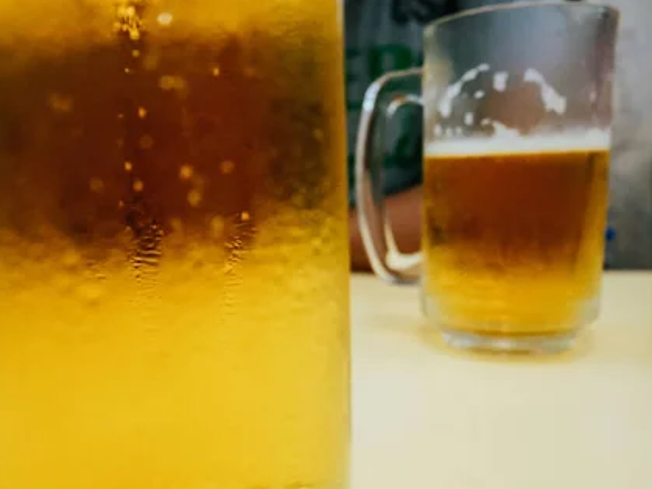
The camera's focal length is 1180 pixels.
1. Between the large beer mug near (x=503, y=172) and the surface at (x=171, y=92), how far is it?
22.3 centimetres
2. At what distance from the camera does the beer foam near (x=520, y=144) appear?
46.2 centimetres
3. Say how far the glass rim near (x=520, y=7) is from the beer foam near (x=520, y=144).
5.3 centimetres
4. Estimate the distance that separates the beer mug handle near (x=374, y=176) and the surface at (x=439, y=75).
6.5 centimetres
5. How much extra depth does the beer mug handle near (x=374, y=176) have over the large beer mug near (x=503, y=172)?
7.1 centimetres
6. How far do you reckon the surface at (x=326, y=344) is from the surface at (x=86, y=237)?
6.7 centimetres
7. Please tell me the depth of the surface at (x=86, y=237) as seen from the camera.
27.4 centimetres
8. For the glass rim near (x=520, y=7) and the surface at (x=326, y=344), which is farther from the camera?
The glass rim near (x=520, y=7)
